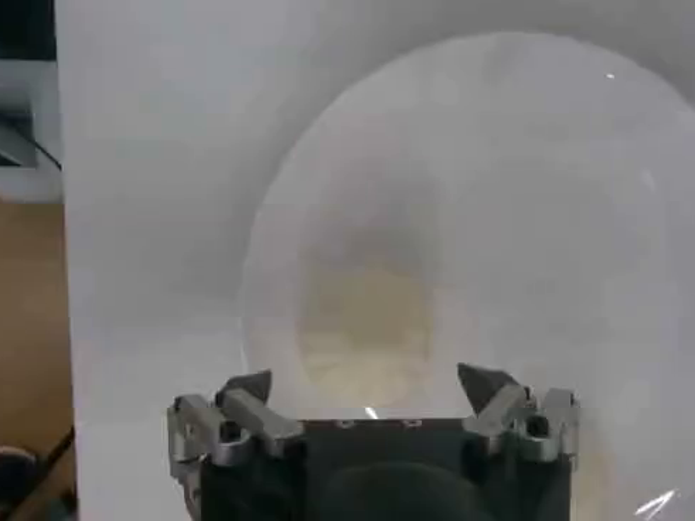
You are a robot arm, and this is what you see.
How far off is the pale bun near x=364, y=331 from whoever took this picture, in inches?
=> Around 11.0 inches
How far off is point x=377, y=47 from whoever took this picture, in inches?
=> Around 10.7 inches
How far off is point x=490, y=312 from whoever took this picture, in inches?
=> Around 11.2 inches
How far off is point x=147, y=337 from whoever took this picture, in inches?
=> Around 10.9 inches
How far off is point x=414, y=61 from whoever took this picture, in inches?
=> Around 9.8 inches
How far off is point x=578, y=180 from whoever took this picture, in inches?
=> Around 10.9 inches
